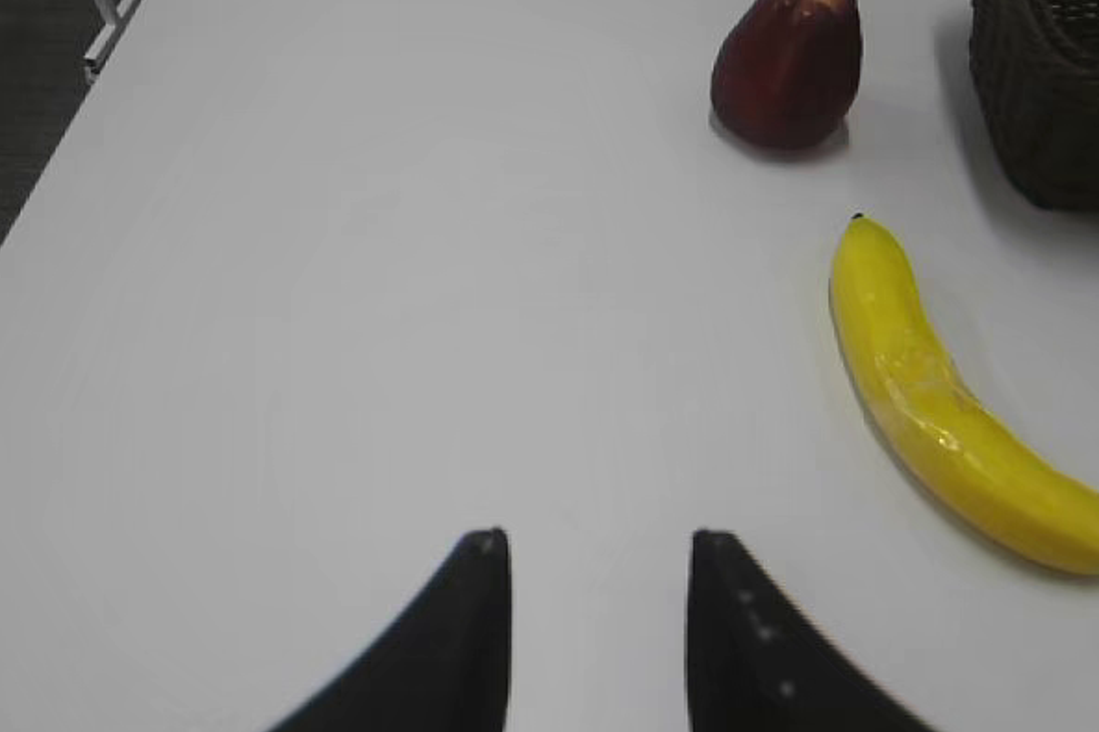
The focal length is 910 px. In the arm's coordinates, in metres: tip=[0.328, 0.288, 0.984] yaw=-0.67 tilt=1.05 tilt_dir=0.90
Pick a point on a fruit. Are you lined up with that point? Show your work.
Fruit: at (1029, 506)
Where the gripper would land, going straight down: below the picture
Offset right in the picture: about 0.155 m
Offset up in the picture: about 0.112 m
Picture right, in the arm's axes = (cos(yaw), sin(yaw)) = (cos(-0.67), sin(-0.67)) = (0.784, -0.621)
Picture up, in the arm's axes = (-sin(yaw), cos(yaw)) = (0.621, 0.784)
Move = offset right * picture right + offset up * picture up = 0.155 * (0.784, -0.621) + 0.112 * (0.621, 0.784) = (0.191, -0.008) m
Target = tip + move = (0.328, 0.288) + (0.191, -0.008) = (0.519, 0.280) m
Length of the move = sqrt(0.191^2 + (-0.008)^2) = 0.191 m
Lined up (within 0.02 m)? 0.191 >= 0.02, so no
